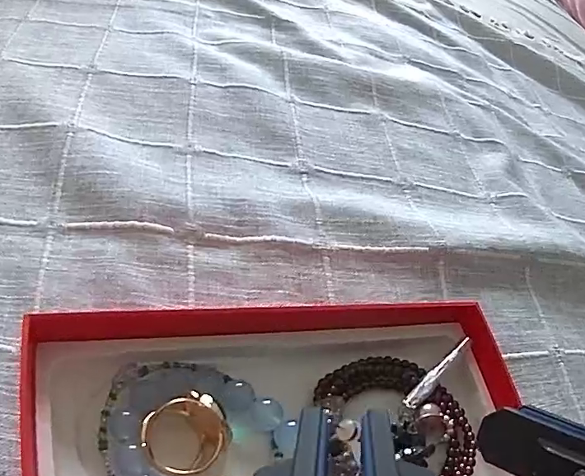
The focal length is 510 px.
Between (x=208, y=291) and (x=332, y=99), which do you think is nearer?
(x=208, y=291)

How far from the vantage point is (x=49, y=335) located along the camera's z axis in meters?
0.148

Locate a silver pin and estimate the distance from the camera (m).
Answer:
[441,369], 0.188 m

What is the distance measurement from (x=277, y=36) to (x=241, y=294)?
10.58 inches

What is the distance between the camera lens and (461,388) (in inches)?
7.54

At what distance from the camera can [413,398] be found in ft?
0.582

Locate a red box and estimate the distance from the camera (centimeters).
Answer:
(247, 316), 17.0 centimeters

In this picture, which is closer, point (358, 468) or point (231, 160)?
point (358, 468)

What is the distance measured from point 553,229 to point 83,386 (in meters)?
0.324

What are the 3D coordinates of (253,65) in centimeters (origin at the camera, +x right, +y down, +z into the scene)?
(-3.1, -13.1, 37.1)

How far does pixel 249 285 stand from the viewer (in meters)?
0.241

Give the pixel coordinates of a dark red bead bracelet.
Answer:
[459, 448]

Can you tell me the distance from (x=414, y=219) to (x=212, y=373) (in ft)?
0.583

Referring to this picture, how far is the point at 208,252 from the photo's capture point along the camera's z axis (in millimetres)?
247

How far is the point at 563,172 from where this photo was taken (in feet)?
1.448

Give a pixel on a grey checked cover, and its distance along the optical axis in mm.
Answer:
(115, 108), 298 mm

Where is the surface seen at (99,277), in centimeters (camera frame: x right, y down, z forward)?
(-8.8, 1.6, 22.0)

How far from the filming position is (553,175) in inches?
16.91

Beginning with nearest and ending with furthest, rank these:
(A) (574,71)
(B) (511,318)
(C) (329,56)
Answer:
(B) (511,318)
(C) (329,56)
(A) (574,71)

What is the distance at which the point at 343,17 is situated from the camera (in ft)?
1.635

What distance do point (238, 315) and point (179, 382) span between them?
3.0cm
